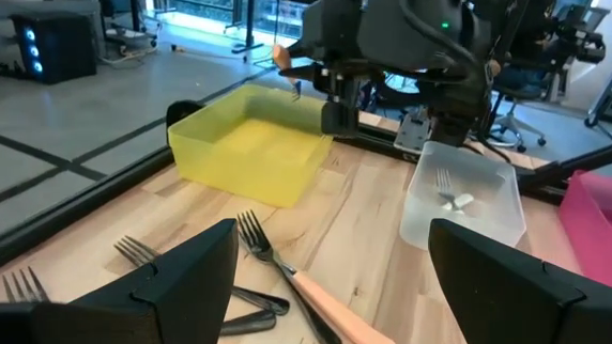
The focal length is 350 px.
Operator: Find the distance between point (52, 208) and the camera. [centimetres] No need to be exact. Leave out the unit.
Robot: 35
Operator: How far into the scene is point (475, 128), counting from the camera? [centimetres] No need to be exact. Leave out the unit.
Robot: 54
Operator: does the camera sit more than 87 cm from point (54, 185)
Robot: yes
